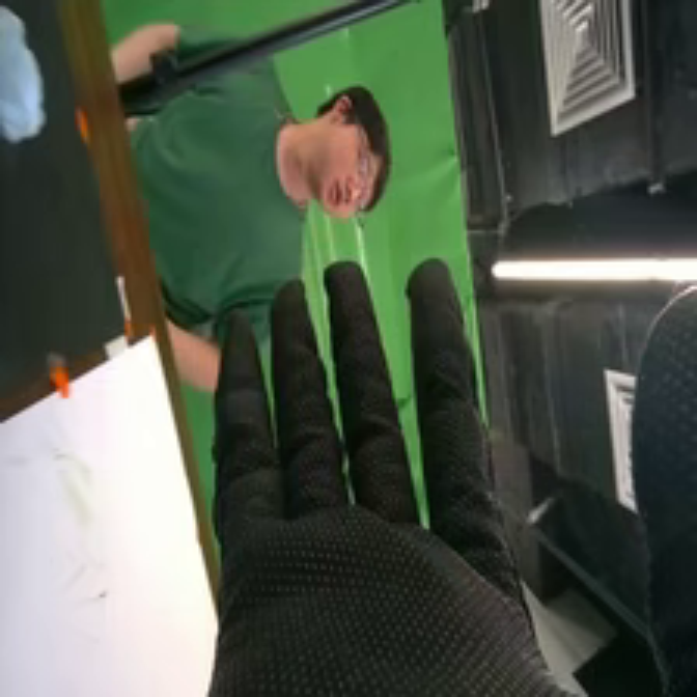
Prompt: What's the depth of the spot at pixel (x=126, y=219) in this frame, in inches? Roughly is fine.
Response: approx. 16 inches

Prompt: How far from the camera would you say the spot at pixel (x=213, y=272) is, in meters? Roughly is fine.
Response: approx. 0.86 meters

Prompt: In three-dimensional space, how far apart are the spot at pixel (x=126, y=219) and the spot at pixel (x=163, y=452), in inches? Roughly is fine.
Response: approx. 6 inches

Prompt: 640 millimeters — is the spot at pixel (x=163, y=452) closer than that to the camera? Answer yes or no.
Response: yes

